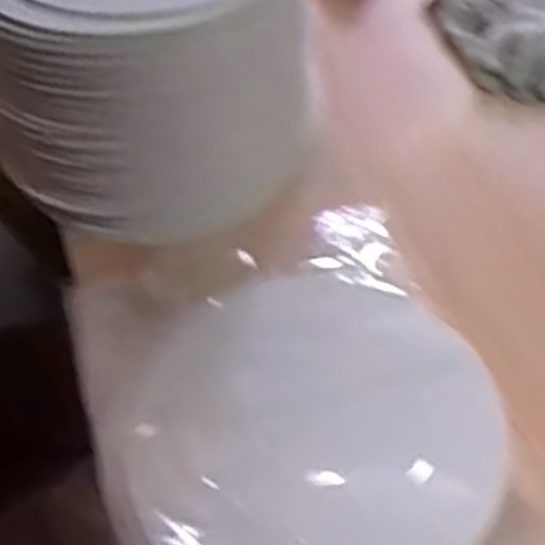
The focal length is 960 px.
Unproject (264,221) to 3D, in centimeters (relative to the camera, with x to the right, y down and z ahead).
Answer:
(-0.6, -4.0, 75.6)

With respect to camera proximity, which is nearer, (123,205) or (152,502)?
(152,502)

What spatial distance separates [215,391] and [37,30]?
0.266m

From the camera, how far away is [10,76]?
665 mm

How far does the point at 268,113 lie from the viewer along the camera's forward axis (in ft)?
2.333

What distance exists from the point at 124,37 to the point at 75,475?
32.74 inches

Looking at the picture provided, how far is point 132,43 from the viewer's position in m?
0.623

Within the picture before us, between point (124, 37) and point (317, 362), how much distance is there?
0.818 ft

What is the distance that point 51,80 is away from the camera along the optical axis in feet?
2.153

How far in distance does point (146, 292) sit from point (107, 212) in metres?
0.081

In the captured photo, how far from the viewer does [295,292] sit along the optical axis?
0.683 meters

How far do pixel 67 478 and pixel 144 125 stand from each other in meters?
0.752

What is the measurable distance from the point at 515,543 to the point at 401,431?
9.6cm

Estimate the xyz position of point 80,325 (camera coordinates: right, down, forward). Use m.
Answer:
(-0.139, 0.038, 0.710)

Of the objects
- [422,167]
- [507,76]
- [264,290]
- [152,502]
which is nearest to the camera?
[152,502]

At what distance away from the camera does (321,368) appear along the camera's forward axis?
2.133 feet

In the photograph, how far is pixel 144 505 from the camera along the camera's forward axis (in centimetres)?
62.1

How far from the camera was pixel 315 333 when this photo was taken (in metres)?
0.662

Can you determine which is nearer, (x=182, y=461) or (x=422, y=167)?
(x=182, y=461)

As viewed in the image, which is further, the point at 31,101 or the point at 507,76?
the point at 507,76

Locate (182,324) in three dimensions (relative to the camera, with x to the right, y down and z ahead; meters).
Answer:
(-0.064, 0.036, 0.691)

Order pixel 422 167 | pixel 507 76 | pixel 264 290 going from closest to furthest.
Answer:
pixel 264 290, pixel 422 167, pixel 507 76

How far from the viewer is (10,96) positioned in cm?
68.2
